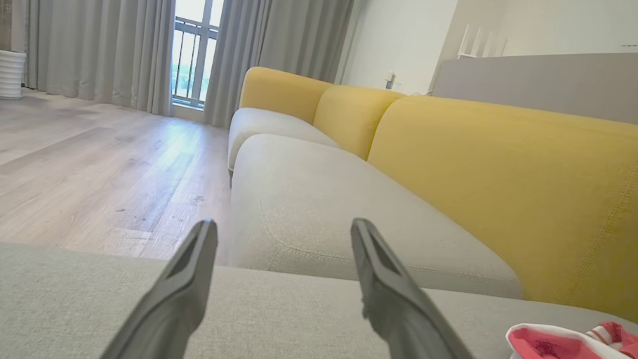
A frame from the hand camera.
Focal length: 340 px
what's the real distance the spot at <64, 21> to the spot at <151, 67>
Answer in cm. 84.3cm.
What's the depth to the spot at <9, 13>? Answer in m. 2.301m.
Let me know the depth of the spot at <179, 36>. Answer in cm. 339.3cm.
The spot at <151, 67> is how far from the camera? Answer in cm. 324.3cm.
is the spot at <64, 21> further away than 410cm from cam Nope.
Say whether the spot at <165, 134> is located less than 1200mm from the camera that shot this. Nope.
